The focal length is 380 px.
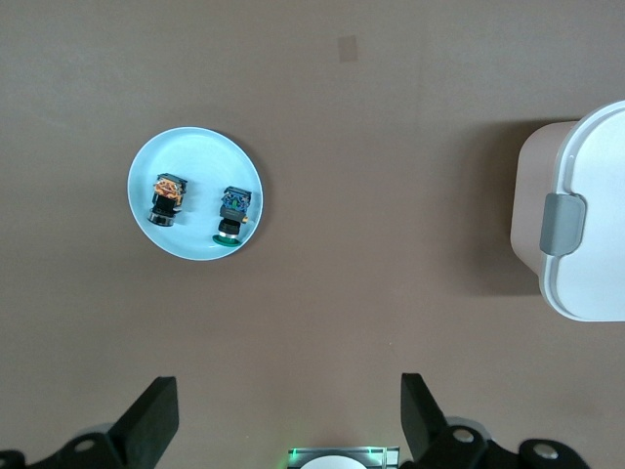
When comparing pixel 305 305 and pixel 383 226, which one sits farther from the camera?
pixel 305 305

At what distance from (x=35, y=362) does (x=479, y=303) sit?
722 millimetres

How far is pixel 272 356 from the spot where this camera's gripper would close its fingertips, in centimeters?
46.8

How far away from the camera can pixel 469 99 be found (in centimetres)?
49.2

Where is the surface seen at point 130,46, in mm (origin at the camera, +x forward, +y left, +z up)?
(476, 235, 244)

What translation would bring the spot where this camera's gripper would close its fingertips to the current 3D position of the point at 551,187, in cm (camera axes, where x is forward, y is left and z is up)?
(22.4, -25.4, 11.6)

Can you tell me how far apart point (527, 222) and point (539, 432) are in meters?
0.426

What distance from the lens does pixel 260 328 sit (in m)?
0.596

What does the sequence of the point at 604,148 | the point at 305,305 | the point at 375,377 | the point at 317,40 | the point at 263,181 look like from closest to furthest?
the point at 604,148 < the point at 317,40 < the point at 263,181 < the point at 305,305 < the point at 375,377

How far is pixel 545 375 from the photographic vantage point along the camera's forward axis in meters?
0.619

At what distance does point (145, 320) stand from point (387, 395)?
411 mm

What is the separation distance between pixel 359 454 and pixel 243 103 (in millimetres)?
612

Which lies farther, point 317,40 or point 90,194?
point 90,194

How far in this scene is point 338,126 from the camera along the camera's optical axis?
0.504 m

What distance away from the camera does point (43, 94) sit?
0.494m

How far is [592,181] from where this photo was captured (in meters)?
0.372

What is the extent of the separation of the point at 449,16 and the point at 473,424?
632 millimetres

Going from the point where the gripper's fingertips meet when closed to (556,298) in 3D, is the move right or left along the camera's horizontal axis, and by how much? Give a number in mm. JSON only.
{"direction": "right", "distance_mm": 276}

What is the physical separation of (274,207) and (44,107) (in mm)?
332

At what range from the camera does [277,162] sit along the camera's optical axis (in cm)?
51.9

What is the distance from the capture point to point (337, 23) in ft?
1.533

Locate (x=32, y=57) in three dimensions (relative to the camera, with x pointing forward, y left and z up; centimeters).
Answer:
(48.1, 36.2, 23.2)

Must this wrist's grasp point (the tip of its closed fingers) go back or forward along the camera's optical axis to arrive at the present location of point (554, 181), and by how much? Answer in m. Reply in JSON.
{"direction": "forward", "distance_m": 0.219}

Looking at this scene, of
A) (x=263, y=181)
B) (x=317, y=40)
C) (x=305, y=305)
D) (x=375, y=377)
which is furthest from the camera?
(x=375, y=377)

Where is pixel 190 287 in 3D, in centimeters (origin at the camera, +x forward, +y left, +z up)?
(57.6, 19.0, -7.5)

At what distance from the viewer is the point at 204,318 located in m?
0.591
